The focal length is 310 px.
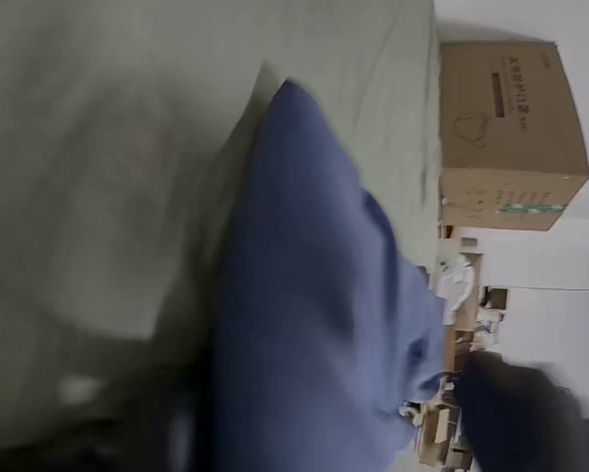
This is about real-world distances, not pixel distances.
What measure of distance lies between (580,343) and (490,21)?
8.830 ft

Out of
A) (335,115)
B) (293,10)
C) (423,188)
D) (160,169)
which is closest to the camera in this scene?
(160,169)

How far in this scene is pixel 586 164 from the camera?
2.059 ft

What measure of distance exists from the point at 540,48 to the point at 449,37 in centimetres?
37.3

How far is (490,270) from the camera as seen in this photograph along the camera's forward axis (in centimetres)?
235.9

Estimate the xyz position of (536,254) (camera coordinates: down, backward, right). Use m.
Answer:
(0.189, -2.189, 2.112)

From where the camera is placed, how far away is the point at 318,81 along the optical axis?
0.126 meters

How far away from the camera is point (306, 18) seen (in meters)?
0.108

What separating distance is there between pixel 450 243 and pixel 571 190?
0.451 meters

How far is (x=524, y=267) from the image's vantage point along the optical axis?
2.212m

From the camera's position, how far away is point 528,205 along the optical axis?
2.906 feet

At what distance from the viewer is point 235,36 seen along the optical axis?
0.254ft

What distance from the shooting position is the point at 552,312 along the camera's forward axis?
2.029 m

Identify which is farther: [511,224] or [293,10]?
[511,224]

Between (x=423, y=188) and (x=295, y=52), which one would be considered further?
(x=423, y=188)

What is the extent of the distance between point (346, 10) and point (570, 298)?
307.6 centimetres

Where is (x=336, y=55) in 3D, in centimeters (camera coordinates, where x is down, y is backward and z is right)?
(-9.0, -13.8, 1.8)

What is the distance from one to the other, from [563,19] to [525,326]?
2.420 m

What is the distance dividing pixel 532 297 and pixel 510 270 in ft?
1.077

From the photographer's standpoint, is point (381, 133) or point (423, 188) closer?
point (381, 133)

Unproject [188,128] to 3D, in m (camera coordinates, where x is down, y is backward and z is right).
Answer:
(-0.026, -0.071, -0.026)

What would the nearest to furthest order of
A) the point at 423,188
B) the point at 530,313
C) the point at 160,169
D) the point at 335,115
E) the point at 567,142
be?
the point at 160,169 → the point at 335,115 → the point at 423,188 → the point at 567,142 → the point at 530,313

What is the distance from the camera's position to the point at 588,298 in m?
1.887
